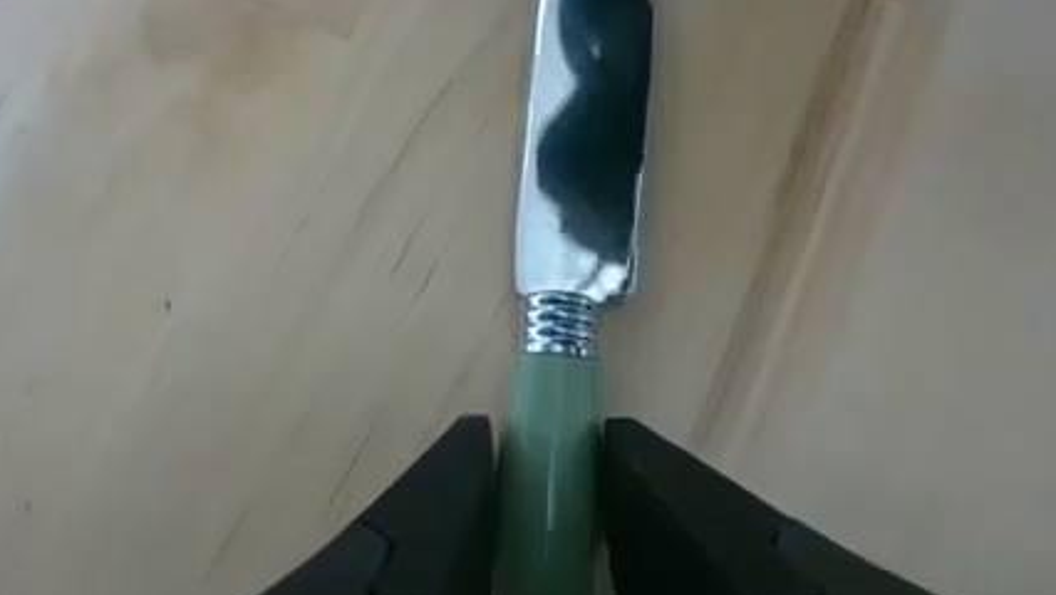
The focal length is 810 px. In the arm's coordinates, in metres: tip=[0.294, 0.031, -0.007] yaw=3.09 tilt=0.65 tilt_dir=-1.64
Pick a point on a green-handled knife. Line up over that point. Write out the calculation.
Green-handled knife: pixel (549, 551)
Spot straight below the gripper: (549, 450)
Offset right in the image ~ 0.000 m
Offset up in the image ~ -0.013 m
Image right, in the arm's axes = (cos(yaw), sin(yaw)) = (cos(3.09), sin(3.09)) = (-0.999, 0.052)
Image up, in the arm's axes = (-sin(yaw), cos(yaw)) = (-0.052, -0.999)
Move = offset right * image right + offset up * image up = 0.000 * (-0.999, 0.052) + (-0.013) * (-0.052, -0.999) = (0.001, 0.013) m
Goal = tip + move = (0.294, 0.031) + (0.001, 0.013) = (0.295, 0.044) m
Length of the move = sqrt(0.001**2 + 0.013**2) = 0.013 m
Lined up before moving (within 0.02 m)? 0.013 < 0.02, so yes
